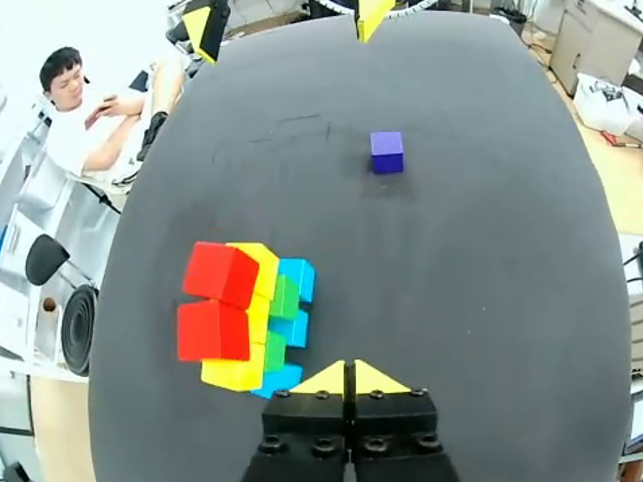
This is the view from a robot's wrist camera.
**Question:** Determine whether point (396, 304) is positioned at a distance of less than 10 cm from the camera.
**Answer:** no

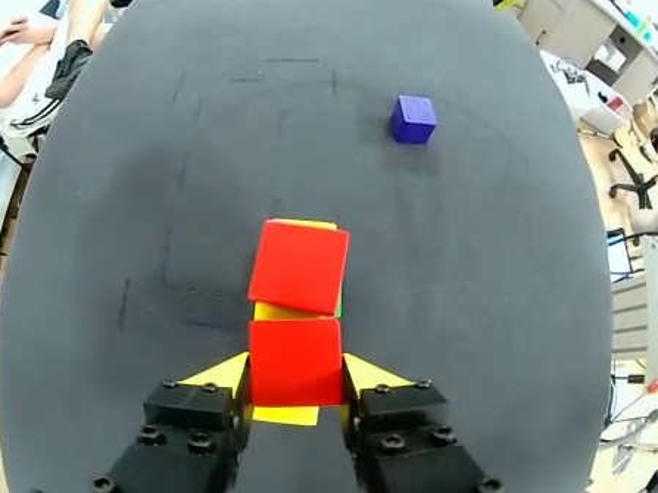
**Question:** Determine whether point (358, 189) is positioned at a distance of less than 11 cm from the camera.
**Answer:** no

